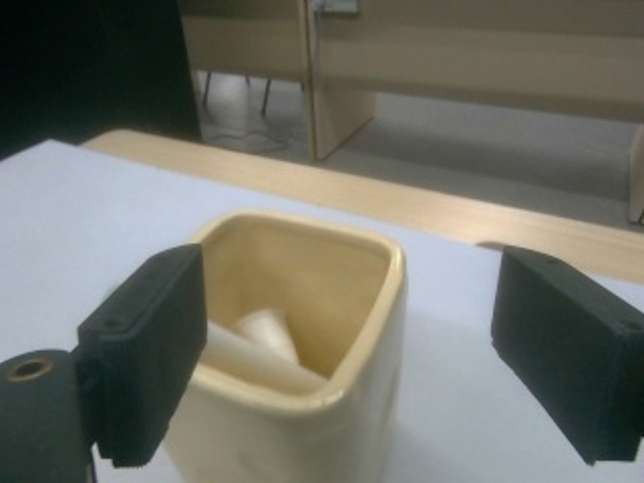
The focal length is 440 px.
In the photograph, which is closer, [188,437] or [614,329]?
[614,329]

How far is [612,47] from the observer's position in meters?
1.28

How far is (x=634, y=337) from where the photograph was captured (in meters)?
0.07

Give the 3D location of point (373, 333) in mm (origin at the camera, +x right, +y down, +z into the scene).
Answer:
(15, 27, 129)

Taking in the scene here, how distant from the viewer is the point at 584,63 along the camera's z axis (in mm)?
1337

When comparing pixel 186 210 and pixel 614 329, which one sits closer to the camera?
pixel 614 329

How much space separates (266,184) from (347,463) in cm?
36.0

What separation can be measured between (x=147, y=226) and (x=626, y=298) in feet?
1.19

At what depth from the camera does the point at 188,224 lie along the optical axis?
377 mm

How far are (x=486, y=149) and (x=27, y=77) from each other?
5.971 feet

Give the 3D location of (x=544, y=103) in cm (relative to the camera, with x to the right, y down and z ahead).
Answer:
(73.5, -45.7, 145.9)

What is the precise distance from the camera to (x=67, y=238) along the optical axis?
1.202 feet

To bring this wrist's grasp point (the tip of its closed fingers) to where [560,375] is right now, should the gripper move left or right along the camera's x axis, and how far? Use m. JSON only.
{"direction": "right", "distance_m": 0.037}

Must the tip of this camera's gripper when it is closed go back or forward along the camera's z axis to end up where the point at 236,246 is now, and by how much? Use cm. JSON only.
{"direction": "forward", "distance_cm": 7.5}

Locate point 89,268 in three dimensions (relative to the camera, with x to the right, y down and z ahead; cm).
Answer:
(-18.1, 2.1, 33.4)

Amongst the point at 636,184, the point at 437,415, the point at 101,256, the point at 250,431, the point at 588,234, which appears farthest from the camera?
the point at 636,184

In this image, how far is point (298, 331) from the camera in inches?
8.29

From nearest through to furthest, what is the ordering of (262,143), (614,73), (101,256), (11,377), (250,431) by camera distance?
(11,377) → (250,431) → (101,256) → (614,73) → (262,143)

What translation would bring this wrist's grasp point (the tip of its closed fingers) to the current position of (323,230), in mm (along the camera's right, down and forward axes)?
(-6, -11, 60)

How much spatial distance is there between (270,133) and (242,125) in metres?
0.20

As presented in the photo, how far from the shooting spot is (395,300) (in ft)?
0.46

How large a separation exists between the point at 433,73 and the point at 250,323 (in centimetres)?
153.4

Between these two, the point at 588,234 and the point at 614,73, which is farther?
the point at 614,73

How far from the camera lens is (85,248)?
0.35m

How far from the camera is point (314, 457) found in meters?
0.12

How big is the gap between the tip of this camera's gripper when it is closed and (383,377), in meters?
0.06

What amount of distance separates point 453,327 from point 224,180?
300 mm
